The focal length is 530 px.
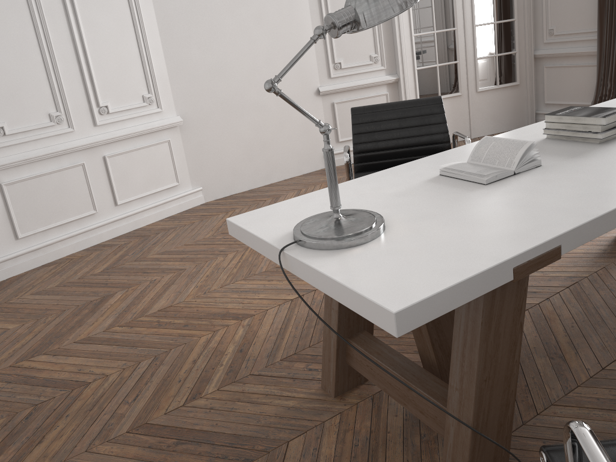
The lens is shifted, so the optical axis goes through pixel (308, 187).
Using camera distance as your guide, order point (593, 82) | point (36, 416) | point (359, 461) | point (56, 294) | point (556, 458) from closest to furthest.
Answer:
point (556, 458) < point (359, 461) < point (36, 416) < point (56, 294) < point (593, 82)

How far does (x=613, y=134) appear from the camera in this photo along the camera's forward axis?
2.08 metres

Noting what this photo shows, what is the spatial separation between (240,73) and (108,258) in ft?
6.64

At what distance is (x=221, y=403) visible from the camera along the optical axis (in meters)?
2.06

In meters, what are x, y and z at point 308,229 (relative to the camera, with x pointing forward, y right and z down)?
(1.53, 0.00, 0.12)

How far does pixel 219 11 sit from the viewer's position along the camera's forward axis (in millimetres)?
4621

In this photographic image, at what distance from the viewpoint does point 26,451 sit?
6.42 ft

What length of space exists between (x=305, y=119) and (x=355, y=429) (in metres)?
3.73

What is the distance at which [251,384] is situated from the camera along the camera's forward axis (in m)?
2.16

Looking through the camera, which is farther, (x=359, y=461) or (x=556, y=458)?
(x=359, y=461)

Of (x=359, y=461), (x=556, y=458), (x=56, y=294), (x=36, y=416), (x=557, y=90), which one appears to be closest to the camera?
(x=556, y=458)

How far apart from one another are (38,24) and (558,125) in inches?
134

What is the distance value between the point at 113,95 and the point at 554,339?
3487mm

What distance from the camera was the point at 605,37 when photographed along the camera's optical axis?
5.01m

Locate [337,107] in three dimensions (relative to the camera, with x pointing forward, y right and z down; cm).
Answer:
(535, 30, -81)

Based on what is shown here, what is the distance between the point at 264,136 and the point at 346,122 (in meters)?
0.90

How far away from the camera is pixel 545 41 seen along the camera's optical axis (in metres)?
5.64

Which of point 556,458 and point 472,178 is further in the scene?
point 472,178

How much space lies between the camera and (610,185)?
1.61 meters

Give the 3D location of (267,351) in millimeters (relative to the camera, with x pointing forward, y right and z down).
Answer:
(2363, -178, 728)

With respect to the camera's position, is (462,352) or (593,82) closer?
(462,352)

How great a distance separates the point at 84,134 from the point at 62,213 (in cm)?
62

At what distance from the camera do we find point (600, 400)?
5.86ft
